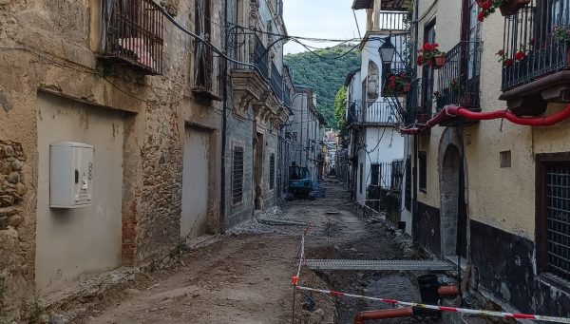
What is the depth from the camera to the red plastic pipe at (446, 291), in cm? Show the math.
Edge pixels: (437, 291), (458, 290)
Actual span parallel to the image plane ~ 28.3 cm
Span in the image = sqrt((458 - 437)**2 + (291 - 290)**2) = 21 px
Focal length ~ 550 px
Distance = focal length * actual span / span in the image = 550 * 28.3 / 21 = 741.2 cm
